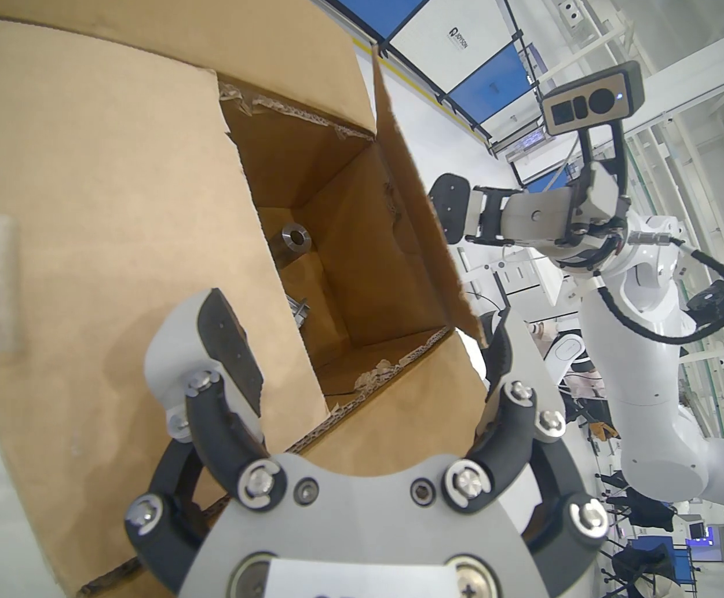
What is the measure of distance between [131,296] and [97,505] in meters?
0.075

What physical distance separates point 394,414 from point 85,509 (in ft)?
0.516

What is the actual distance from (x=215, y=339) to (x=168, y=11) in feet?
0.678

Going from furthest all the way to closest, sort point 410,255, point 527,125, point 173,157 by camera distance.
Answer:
point 527,125, point 410,255, point 173,157

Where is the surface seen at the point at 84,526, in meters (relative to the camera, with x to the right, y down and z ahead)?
(-0.091, 0.075, 0.083)

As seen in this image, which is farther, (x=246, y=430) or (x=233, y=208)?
(x=233, y=208)

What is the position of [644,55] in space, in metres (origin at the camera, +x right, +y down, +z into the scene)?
(4.704, -4.060, 3.801)

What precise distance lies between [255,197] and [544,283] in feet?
4.873

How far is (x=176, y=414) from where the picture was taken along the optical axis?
7.9cm

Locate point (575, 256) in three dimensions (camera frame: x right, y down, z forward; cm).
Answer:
(19.2, -3.8, 24.1)

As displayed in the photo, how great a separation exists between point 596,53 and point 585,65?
23.4cm

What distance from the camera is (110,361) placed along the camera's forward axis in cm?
10.1

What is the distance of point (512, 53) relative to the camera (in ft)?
9.455

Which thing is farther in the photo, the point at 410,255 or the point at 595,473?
the point at 595,473

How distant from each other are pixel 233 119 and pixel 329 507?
254mm

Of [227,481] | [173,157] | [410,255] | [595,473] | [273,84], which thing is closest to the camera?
[227,481]

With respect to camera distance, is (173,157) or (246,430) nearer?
(246,430)

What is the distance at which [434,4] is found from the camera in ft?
7.105

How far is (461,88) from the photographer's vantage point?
10.767ft

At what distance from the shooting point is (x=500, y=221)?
0.236m

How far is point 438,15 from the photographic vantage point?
2284mm

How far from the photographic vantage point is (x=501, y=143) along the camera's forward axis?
15.473ft

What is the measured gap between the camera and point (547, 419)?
7.6cm
